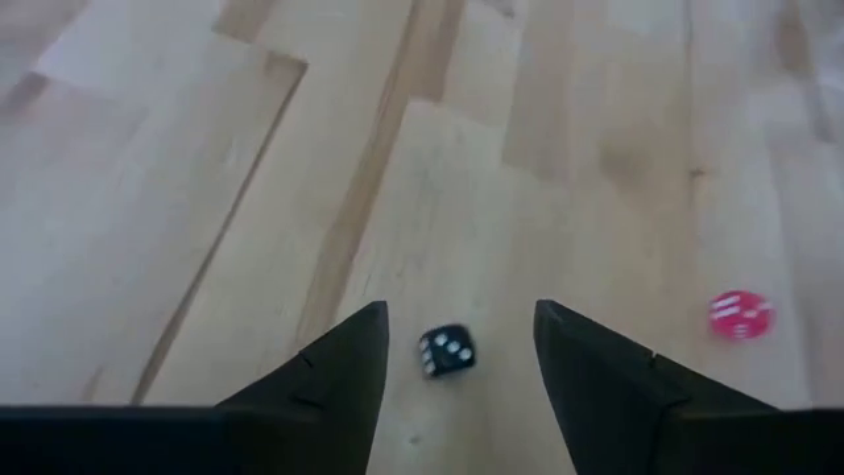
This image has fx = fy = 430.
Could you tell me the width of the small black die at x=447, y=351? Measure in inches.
0.7 inches
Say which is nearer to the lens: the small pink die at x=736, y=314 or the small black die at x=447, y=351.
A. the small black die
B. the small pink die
A
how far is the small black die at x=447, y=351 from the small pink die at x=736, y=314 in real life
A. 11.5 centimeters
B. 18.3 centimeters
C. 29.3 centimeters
A
